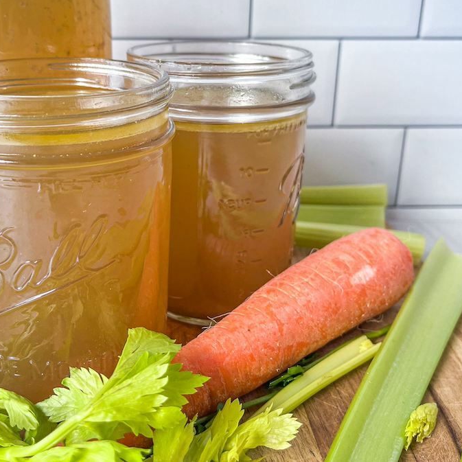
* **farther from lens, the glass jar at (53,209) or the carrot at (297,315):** the carrot
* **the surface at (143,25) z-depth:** 47.4 cm
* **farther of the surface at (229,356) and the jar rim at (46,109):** the surface at (229,356)
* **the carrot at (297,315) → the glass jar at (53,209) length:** 12.2 cm
